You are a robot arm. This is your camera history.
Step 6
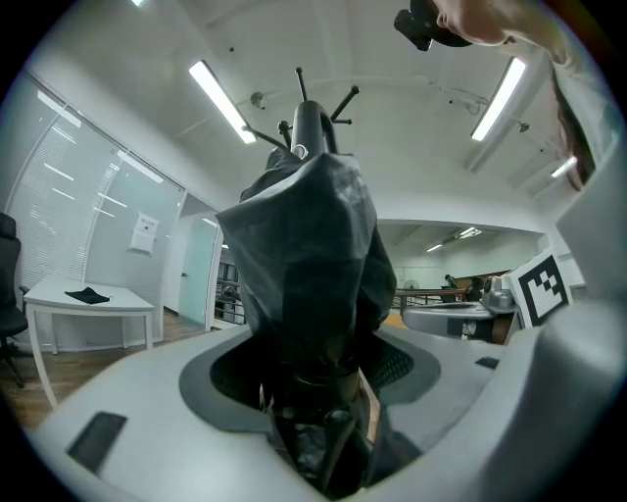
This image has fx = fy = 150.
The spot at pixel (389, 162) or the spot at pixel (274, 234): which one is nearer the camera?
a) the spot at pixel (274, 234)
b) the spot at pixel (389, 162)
a)
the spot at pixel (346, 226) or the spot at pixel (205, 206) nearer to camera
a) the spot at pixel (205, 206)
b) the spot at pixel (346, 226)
b)
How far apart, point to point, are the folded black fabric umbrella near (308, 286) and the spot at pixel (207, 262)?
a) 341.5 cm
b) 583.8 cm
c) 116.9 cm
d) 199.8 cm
a)
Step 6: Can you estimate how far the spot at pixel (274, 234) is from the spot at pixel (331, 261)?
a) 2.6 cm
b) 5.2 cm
a)
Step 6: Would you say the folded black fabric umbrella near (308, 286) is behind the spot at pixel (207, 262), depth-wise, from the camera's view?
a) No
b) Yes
a)
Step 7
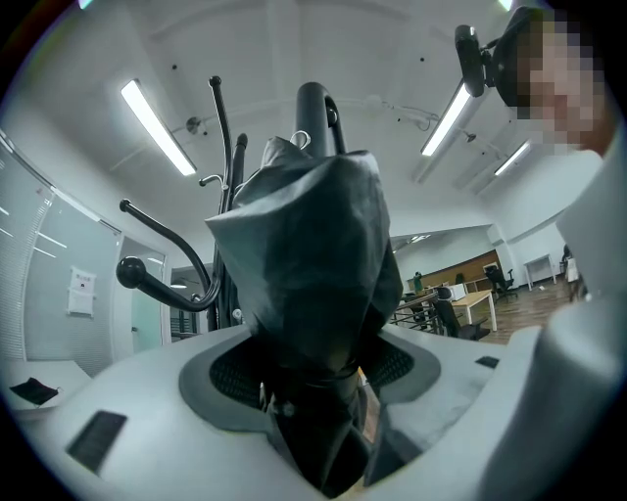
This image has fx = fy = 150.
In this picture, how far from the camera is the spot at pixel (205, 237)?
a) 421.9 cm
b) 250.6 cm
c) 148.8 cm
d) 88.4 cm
b)
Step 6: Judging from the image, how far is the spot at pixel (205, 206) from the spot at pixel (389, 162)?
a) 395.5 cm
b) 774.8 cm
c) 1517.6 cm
a)
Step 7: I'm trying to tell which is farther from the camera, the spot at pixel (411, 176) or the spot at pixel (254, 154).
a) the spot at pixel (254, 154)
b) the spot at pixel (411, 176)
b)
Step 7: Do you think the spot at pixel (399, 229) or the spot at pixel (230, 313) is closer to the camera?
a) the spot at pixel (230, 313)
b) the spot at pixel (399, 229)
a)
